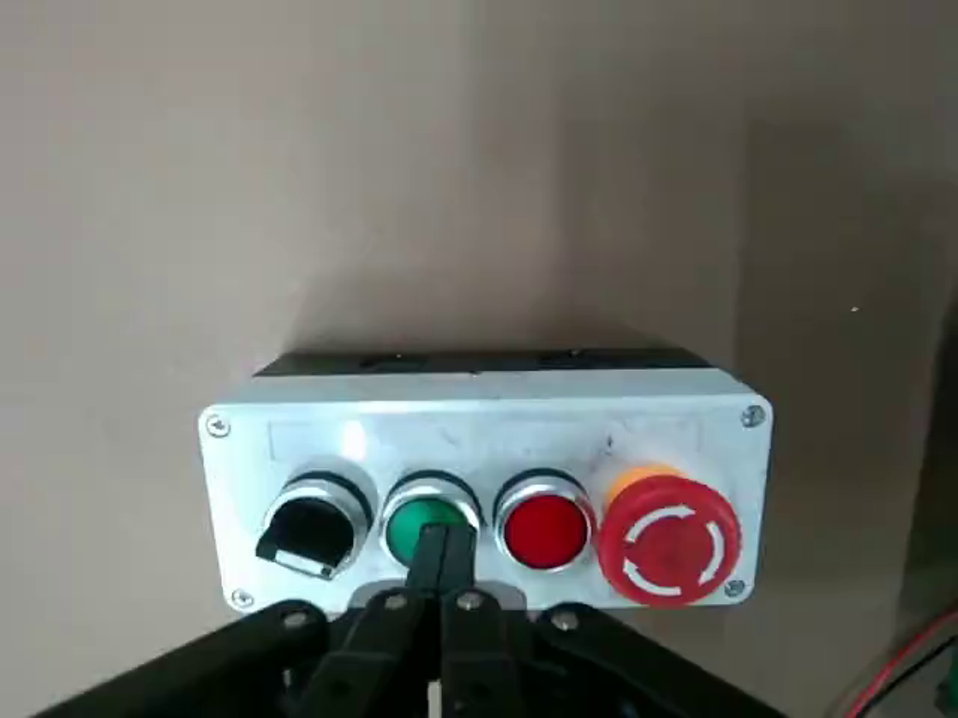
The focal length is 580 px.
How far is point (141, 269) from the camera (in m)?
0.225
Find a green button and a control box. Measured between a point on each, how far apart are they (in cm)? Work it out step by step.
Green button: at (424, 512), depth ≈ 16.4 cm
Control box: at (606, 471), depth ≈ 17.1 cm
Gap across the image ≈ 5.4 cm
Depth gap = 17.1 − 16.4 = 0.7 cm
Distance = √(gap across the image² + depth gap²) = √(5.4² + 0.7²) = 5.4 cm
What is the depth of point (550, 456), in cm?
17.1
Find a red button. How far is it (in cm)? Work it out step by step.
Pixel: (669, 534)
Opposite edges: (598, 540), (740, 540)
Span in pixels = 740 − 598 = 142 px
Real span ≈ 3.8 cm
Depth = focal length × real span ÷ span in pixels = 580 × 3.8 ÷ 142 = 15.5 cm
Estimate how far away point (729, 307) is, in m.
0.226
